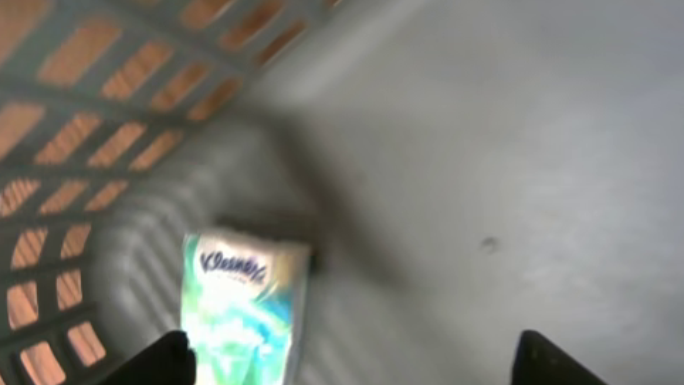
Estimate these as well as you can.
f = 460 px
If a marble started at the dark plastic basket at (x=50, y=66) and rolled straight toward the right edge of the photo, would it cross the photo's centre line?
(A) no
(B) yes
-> (B)
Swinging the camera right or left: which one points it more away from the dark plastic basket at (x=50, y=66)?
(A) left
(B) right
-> (B)
